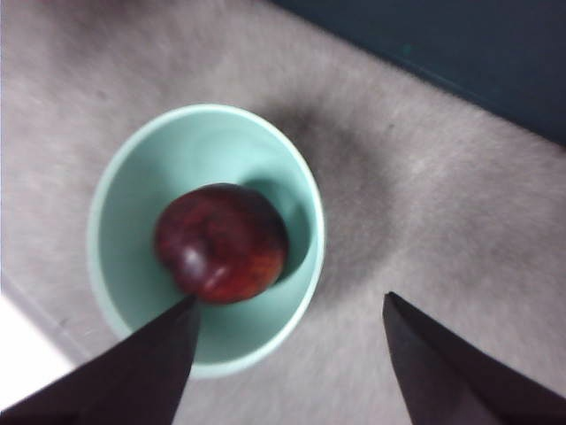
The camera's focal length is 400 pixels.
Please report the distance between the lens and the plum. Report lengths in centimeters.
17.7 centimeters.
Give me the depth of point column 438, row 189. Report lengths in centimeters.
20.2 centimeters.
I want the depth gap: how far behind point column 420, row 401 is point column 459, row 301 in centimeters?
9.9 centimeters.
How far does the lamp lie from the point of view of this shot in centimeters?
I can't answer that: there isn't a lamp in the photo.
